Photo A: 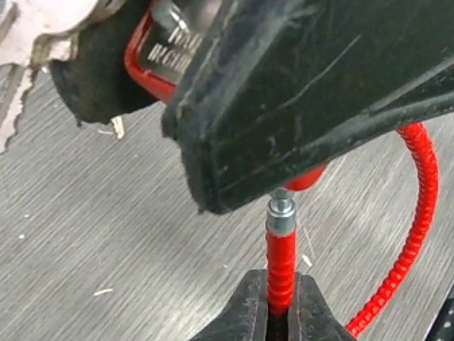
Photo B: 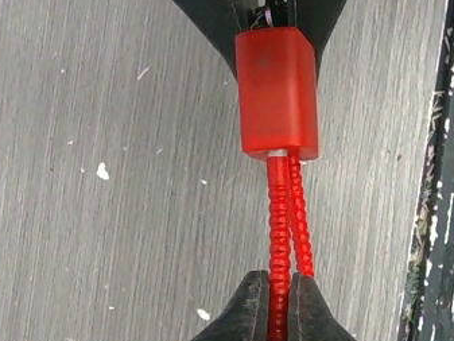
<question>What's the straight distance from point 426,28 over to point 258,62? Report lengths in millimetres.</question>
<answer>Around 218 millimeters.</answer>
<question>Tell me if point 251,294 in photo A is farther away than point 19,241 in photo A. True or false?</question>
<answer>False.</answer>
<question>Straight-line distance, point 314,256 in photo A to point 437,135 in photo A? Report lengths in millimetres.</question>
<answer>Around 159 millimeters.</answer>
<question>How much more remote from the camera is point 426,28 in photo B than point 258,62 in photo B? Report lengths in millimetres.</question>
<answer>Around 179 millimeters.</answer>
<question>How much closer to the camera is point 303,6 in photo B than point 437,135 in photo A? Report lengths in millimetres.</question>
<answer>267 millimeters.</answer>
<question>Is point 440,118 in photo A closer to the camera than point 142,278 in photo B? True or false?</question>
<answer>False.</answer>
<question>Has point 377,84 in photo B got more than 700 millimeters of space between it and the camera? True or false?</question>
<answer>False.</answer>
